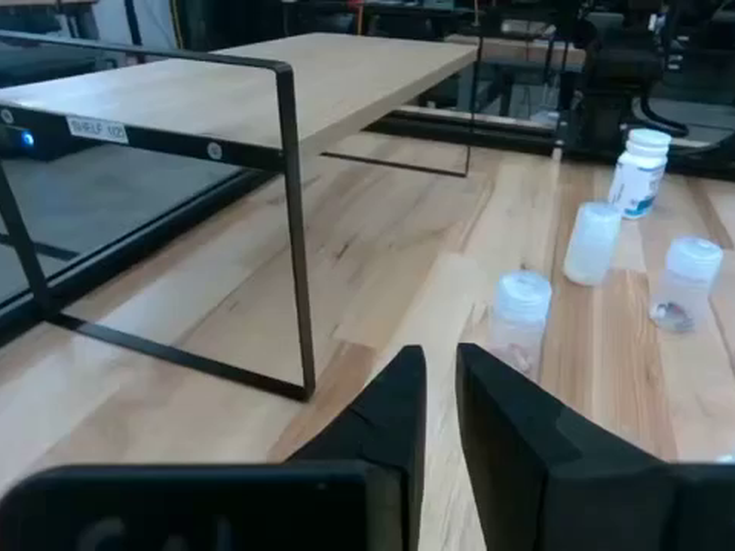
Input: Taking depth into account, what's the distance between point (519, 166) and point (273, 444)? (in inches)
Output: They're about 20.3 inches apart.
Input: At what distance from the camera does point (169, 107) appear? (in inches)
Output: Roughly 10.5 inches from the viewpoint.
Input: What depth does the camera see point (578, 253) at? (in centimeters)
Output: Estimated at 39.4 centimeters.
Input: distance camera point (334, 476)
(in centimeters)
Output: Point (334, 476) sits about 3.5 centimeters away.
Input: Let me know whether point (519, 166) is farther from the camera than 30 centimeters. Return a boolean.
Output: true
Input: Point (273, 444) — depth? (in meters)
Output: It's roughly 0.262 meters from the lens.
